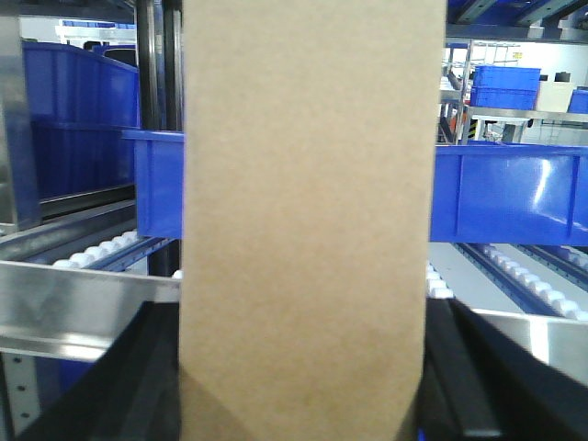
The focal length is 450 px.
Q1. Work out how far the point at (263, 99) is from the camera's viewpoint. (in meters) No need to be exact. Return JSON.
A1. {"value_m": 0.08}

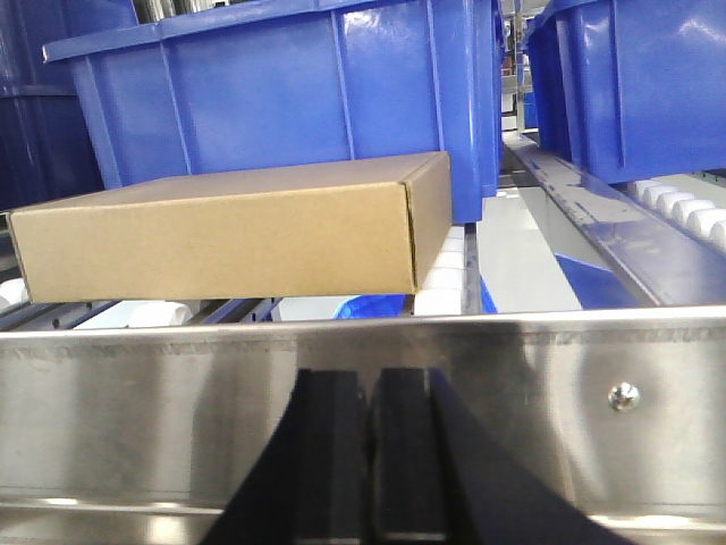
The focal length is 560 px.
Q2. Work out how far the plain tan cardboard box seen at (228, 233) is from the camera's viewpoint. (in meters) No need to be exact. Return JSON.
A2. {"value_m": 0.29}

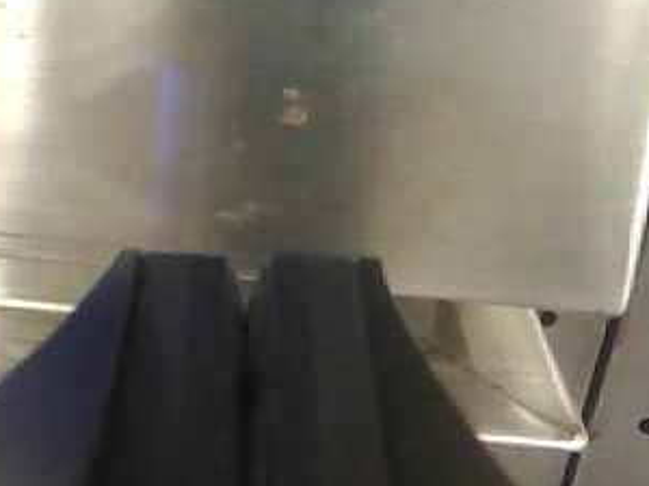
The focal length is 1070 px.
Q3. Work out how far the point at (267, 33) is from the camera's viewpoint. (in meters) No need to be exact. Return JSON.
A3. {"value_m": 0.19}

